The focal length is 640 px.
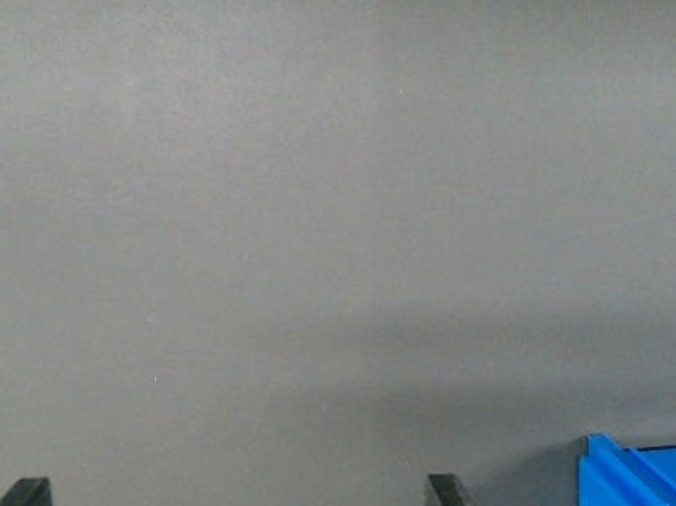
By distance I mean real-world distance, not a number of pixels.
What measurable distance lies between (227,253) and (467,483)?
1.029 feet

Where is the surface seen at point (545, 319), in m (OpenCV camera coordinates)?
(0.185, 0.060, 0.588)

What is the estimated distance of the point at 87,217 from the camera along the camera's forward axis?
551 mm

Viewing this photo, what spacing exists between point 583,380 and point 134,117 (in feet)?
1.528

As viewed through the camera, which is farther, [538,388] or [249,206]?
[538,388]

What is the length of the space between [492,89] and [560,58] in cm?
6.0

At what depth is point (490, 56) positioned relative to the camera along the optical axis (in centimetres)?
55.1

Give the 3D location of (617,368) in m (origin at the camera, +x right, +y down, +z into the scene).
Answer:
(0.253, 0.106, 0.598)

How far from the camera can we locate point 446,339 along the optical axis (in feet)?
1.921

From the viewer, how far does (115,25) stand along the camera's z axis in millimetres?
529

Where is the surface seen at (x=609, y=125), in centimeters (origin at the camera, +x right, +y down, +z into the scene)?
(22.9, -10.8, 56.5)

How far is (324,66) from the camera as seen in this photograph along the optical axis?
1.786 ft

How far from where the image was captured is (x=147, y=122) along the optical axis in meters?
0.542

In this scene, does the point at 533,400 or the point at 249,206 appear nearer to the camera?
the point at 249,206

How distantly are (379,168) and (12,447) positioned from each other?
0.434 metres

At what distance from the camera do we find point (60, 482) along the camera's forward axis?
585 mm

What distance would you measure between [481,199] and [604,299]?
145mm

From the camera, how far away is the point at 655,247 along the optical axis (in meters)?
0.583

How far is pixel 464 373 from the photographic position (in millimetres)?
591

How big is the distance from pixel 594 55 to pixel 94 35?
0.420m

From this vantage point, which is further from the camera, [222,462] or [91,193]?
[222,462]
